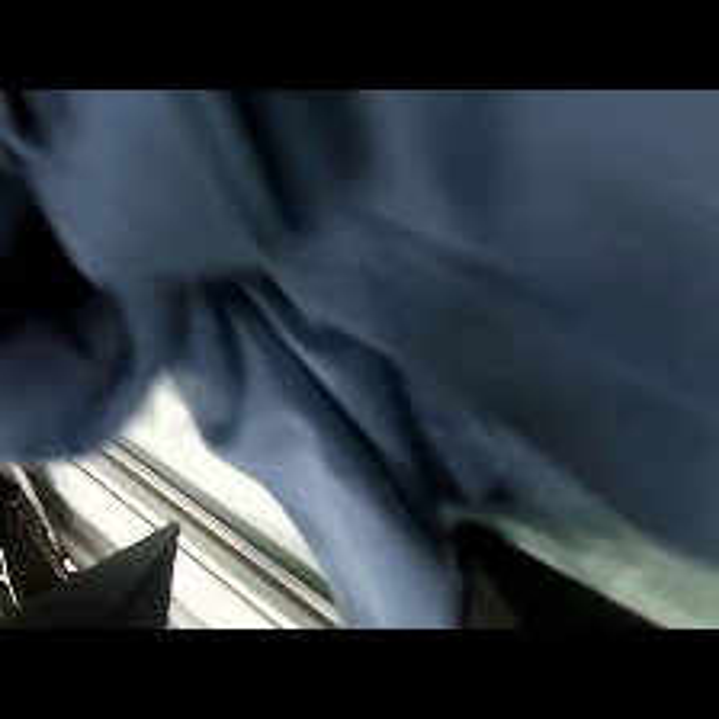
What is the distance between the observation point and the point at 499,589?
164 mm

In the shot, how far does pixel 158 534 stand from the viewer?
182mm

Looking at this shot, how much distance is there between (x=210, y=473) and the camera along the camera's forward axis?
0.278 m

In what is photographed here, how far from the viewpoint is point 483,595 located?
0.562ft

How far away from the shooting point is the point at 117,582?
0.496 ft

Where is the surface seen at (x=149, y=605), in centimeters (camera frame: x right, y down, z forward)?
(-3.7, 4.7, 16.9)

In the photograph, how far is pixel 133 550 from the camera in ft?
0.563

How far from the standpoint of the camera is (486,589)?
0.558 ft

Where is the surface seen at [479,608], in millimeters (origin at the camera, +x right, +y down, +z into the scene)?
(41, 51, 178)

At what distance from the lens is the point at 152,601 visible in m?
0.171

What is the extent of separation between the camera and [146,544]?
175 millimetres
